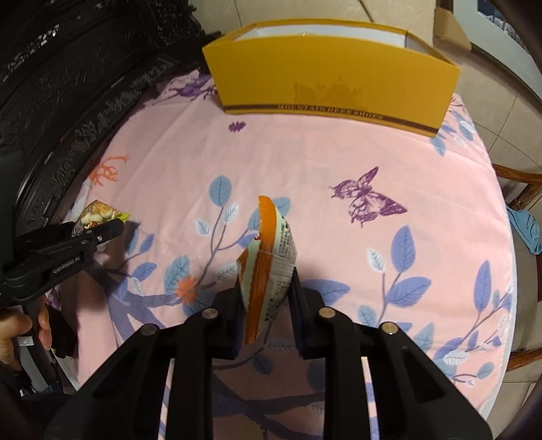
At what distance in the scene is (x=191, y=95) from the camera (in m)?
0.368

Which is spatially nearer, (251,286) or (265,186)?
(251,286)

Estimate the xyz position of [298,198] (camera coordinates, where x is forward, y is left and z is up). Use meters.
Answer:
(0.198, -0.028, 0.023)

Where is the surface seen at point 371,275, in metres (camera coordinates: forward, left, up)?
(0.152, -0.084, -0.044)

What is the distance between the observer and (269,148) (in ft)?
0.782

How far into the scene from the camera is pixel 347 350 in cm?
5.5

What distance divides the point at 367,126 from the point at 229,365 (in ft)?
1.002

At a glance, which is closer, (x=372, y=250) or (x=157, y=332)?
(x=157, y=332)

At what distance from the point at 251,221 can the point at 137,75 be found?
476mm

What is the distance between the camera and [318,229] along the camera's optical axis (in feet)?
0.589

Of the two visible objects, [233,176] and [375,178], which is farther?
[233,176]

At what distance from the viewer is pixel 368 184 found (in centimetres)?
19.3

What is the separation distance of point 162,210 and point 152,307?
0.112m

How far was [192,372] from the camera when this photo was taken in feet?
0.154

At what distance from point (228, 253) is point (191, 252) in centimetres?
3.9

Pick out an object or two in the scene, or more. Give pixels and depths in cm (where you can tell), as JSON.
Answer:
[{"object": "blue cloth", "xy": [527, 230]}, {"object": "open yellow box", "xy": [332, 74], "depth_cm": 18.8}, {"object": "wooden chair", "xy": [522, 190]}]

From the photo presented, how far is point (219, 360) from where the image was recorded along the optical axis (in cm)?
13.8

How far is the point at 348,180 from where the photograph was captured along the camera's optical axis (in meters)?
0.199
